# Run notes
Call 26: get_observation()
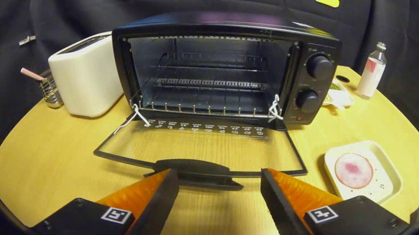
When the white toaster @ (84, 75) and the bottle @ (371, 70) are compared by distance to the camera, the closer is the white toaster.
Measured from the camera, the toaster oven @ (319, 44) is nineteen centimetres away.
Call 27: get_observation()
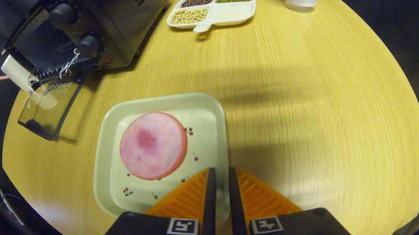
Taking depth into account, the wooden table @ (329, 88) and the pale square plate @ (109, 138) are twenty-seven centimetres apart.
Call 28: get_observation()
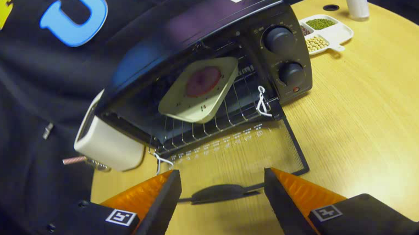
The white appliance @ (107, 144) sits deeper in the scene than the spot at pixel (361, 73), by twelve centimetres.
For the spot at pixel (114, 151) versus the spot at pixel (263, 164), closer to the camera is the spot at pixel (263, 164).
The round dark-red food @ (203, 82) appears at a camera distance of thirty-one centimetres.
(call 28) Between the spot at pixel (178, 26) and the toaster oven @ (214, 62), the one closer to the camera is the spot at pixel (178, 26).
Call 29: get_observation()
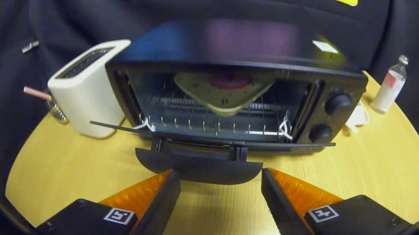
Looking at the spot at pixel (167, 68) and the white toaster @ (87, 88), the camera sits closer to the spot at pixel (167, 68).
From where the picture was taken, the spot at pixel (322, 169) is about twenty-five centimetres away.
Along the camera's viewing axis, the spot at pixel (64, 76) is twenty-five centimetres out.
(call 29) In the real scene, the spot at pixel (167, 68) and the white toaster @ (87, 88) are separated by nineteen centimetres, point to point.
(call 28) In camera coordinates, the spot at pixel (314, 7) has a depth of forty-one centimetres.
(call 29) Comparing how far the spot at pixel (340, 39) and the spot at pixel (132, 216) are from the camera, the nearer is the spot at pixel (132, 216).
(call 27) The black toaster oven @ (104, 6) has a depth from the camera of fifteen centimetres.
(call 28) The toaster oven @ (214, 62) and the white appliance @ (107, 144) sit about thirty-one centimetres from each other.
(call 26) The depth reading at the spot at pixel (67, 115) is thirty-five centimetres.
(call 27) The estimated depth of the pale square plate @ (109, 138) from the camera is twenty centimetres.
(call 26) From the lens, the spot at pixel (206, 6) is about fifty-seven centimetres away.
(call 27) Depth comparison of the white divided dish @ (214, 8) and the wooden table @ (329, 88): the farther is the white divided dish.
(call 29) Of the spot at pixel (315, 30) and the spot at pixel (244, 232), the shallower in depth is the spot at pixel (244, 232).
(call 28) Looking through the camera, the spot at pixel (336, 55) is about twenty-eight centimetres away.
